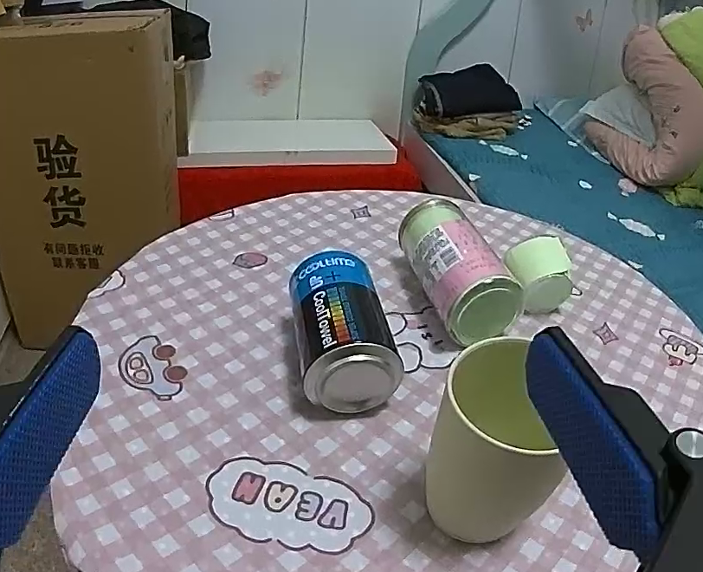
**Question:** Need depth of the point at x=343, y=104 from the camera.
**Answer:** approx. 72.1 inches

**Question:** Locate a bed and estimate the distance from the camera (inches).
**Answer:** x=699, y=243, 47.6 inches

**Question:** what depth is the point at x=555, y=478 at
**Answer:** approx. 9.3 inches

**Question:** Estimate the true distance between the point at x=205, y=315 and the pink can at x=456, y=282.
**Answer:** approx. 8.1 inches

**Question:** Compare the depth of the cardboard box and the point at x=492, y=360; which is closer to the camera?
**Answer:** the point at x=492, y=360

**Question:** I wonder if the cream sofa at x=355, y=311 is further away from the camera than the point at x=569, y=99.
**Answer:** I can't see the cream sofa here.

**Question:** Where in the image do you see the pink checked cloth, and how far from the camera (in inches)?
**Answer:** x=266, y=555, 10.6 inches

